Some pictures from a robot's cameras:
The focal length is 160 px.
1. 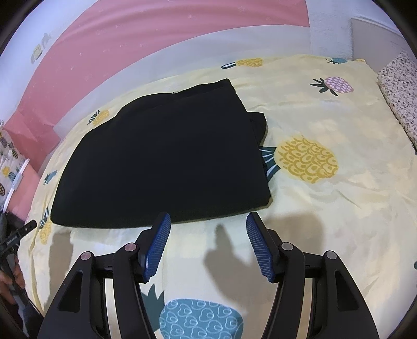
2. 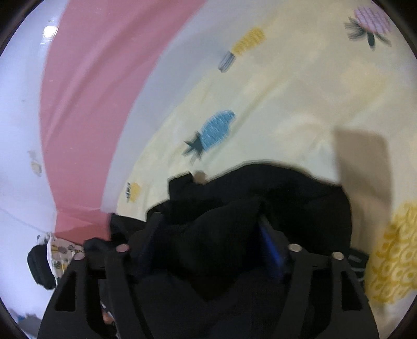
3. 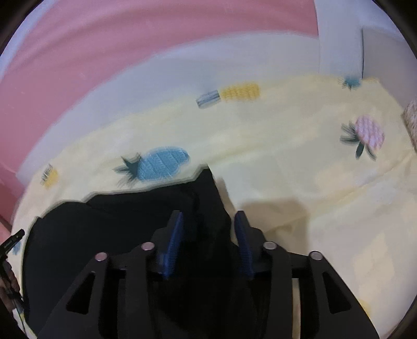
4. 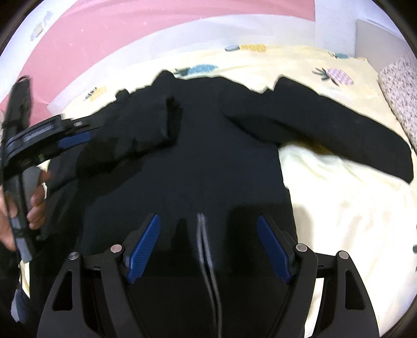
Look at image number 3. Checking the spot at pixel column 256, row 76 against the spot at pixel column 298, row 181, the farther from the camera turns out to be the spot at pixel column 256, row 76.
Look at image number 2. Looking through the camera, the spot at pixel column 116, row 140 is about 22.7 inches away.
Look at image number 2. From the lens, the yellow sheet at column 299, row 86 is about 7.7 inches away.
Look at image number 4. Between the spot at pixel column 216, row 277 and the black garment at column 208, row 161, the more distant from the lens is the black garment at column 208, row 161.
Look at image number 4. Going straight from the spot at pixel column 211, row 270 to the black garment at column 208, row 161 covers 4.8 inches.
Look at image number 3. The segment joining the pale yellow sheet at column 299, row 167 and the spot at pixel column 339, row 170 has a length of 3.0 inches.
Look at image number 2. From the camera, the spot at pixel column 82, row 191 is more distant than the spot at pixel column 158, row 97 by 12.3 inches.
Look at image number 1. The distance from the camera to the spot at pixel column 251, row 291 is 5.8 inches.
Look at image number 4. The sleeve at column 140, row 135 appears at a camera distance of 8.6 inches.
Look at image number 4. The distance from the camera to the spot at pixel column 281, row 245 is 2.9 inches.
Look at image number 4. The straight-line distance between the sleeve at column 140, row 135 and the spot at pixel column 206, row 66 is 15.2 inches.
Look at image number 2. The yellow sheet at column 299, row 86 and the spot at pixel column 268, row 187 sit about 6.8 inches from each other.
